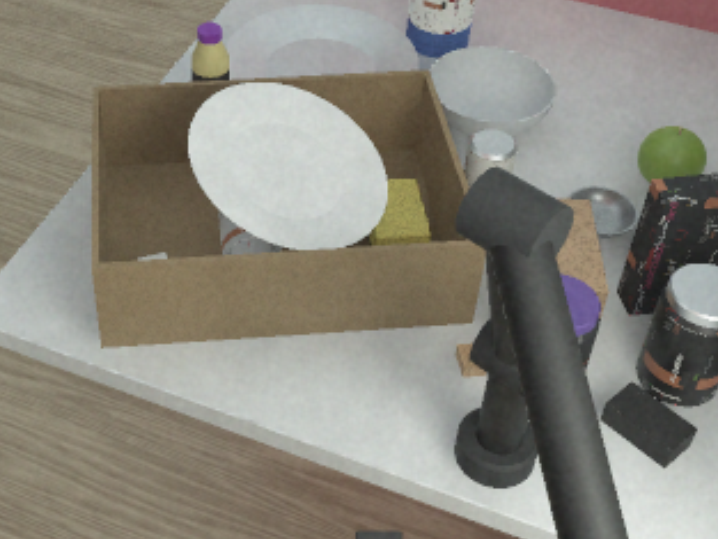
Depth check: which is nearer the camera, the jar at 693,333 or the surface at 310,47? the jar at 693,333
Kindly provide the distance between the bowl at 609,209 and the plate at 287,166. 0.40 meters
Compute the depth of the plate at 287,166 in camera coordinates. 1.30 meters
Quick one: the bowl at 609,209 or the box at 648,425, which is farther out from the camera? the bowl
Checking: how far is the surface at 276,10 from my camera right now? 1.67 meters
